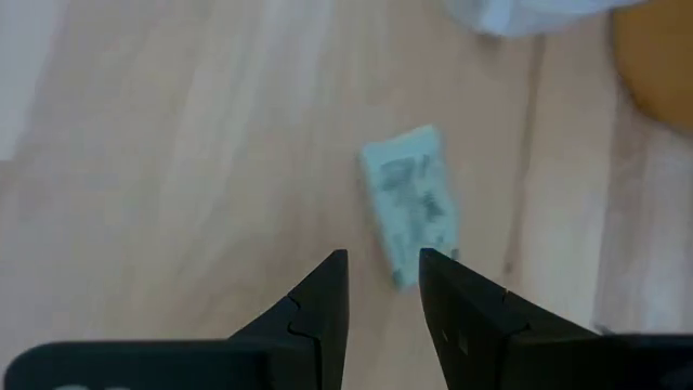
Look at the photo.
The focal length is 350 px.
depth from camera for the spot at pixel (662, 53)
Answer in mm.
148 mm
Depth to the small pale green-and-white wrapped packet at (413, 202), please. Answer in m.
0.145 m
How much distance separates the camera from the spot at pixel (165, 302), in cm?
12.5 cm
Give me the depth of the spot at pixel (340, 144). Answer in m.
0.144 m
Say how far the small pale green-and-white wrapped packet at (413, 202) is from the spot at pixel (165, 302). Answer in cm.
10.1 cm
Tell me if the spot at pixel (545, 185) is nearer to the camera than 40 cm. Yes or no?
Yes
